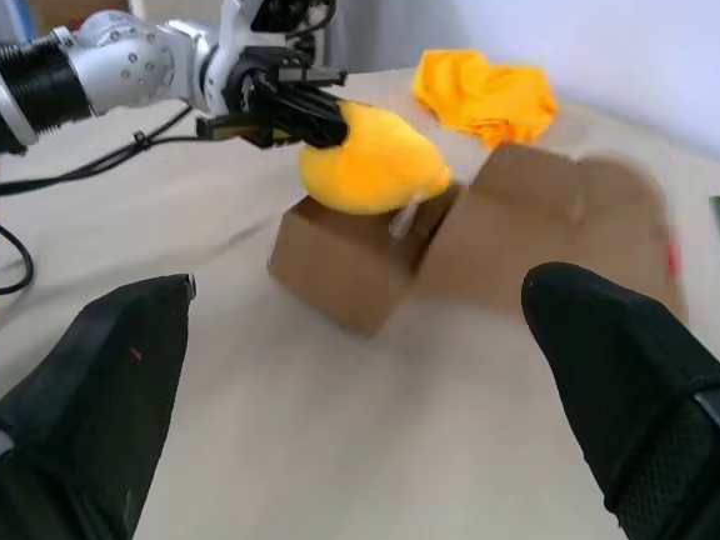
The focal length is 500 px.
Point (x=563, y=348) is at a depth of 8.5 cm.
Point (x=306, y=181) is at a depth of 31.0 cm.
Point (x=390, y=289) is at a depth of 31.0 cm.
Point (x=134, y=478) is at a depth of 6.7 cm.
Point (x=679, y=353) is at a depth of 6.6 cm.
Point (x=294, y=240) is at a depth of 32.9 cm.
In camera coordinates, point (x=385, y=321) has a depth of 33.4 cm.
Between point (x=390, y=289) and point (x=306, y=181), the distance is 8.6 cm.
